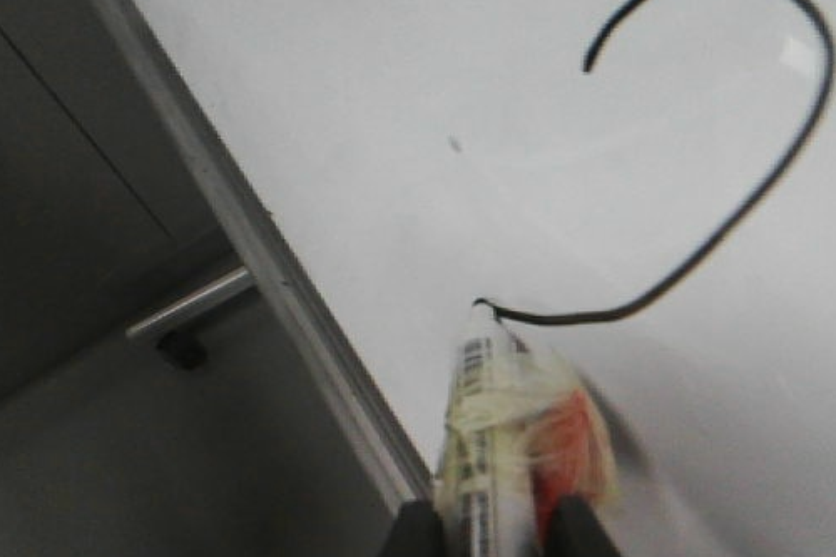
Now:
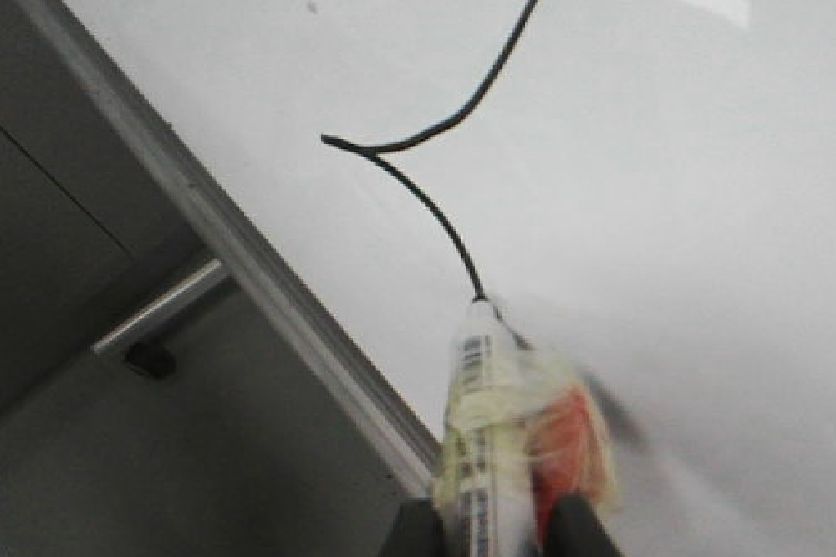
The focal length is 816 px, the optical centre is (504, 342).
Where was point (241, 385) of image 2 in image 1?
[269, 388]
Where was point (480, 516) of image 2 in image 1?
moved
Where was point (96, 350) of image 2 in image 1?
[129, 334]
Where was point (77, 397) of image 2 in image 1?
[104, 378]
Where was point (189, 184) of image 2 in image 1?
[278, 290]
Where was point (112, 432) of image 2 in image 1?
[135, 418]
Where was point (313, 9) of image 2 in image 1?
[451, 149]
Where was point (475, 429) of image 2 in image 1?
moved
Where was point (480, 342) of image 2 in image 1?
moved
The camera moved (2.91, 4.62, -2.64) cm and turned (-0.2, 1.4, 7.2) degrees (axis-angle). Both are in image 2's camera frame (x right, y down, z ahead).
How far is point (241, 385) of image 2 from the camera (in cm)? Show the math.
Same point in image 1: (269, 388)
Lens distortion: small
With the camera's turn undone = (269, 388) rotated by (0.2, -1.4, -7.2) degrees = (255, 416)
Disparity in y = 416 - 385 = 31 px
Pixels from centre = 416 - 342 = 74 px
Depth = (focal length · move down - pixels from centre · move ahead) / disparity = (816 · 4.62 - 74 · (-2.64)) / 31 = (3769.92 - (-195.36)) / 31 = 3965.28 / 31 = 127.9 cm
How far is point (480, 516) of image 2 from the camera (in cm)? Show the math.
Same point in image 1: it moved, so can't triangulate
Depth ≈ 10.8 cm
